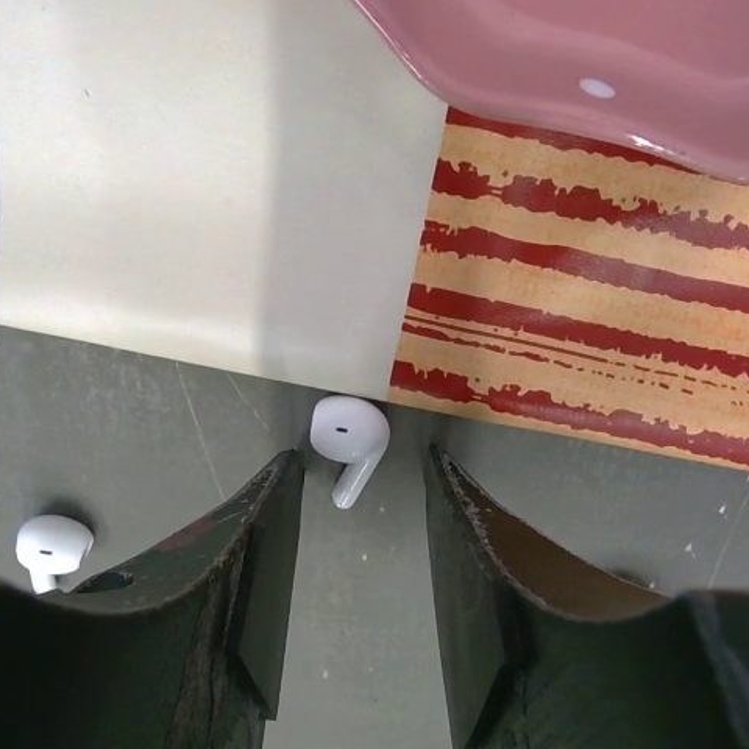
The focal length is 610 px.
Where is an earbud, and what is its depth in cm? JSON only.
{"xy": [350, 429], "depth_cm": 13.8}
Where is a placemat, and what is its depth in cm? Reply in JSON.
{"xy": [609, 295], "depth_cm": 12.5}
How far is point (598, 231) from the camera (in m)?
0.120
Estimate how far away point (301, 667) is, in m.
0.185
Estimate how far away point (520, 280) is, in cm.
12.5
